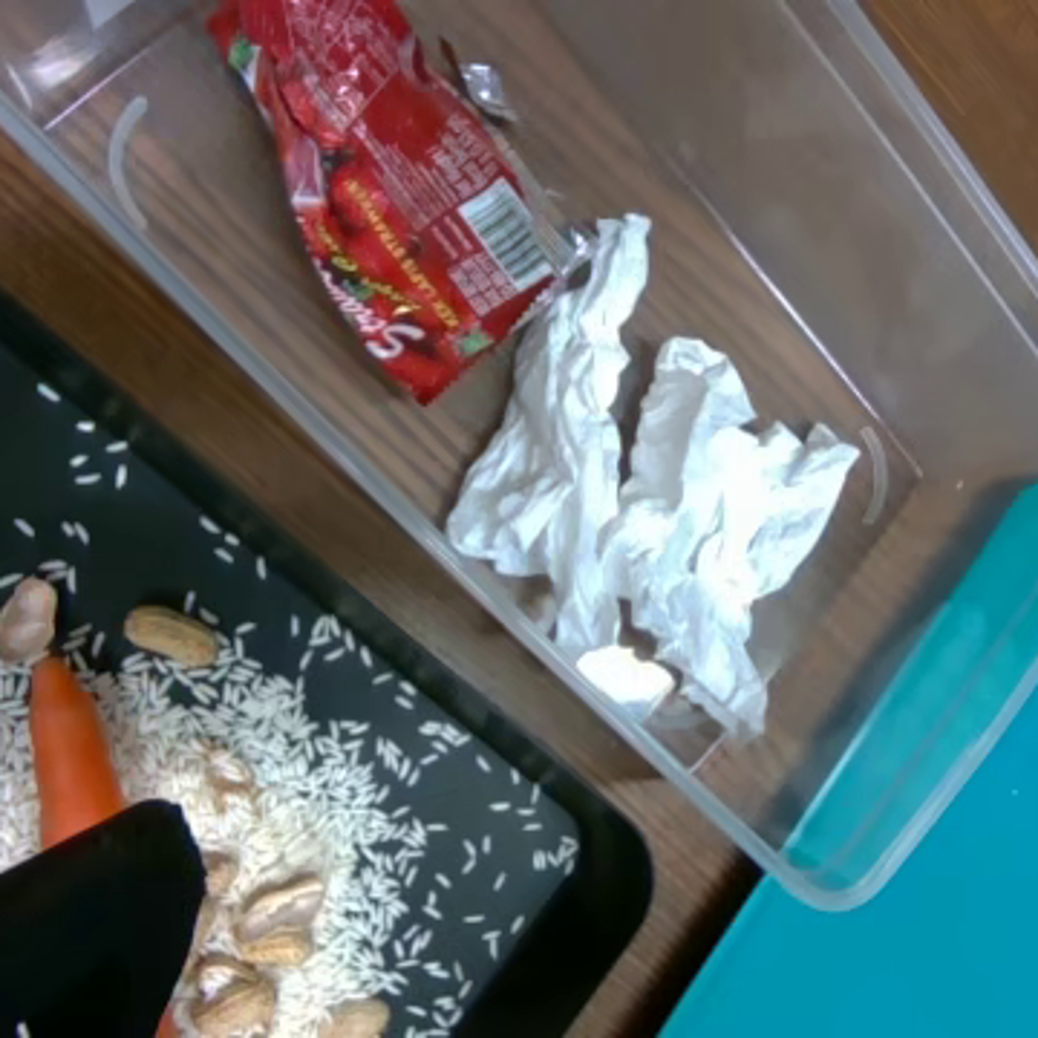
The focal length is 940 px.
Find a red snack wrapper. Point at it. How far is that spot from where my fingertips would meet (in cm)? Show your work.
Where the fingertips would meet: at (636, 853), depth ≈ 9.5 cm
Red snack wrapper: at (416, 220), depth ≈ 28.1 cm
Ahead = object depth − fingertip depth = 28.1 − 9.5 = 18.6 cm
Right of the fingertips ≈ -6.8 cm
Down from the fingertips ≈ -12.4 cm
Straight-line distance = √(ahead² + right² + down²) = √(18.6² + (-6.8)² + (-12.4)²) = 23.4 cm
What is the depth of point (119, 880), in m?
0.082
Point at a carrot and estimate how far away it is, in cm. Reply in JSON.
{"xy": [82, 797], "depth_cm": 24.3}
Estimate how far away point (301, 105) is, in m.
0.266
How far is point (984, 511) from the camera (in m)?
0.386
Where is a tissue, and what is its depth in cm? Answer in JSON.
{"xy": [537, 503], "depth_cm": 29.7}
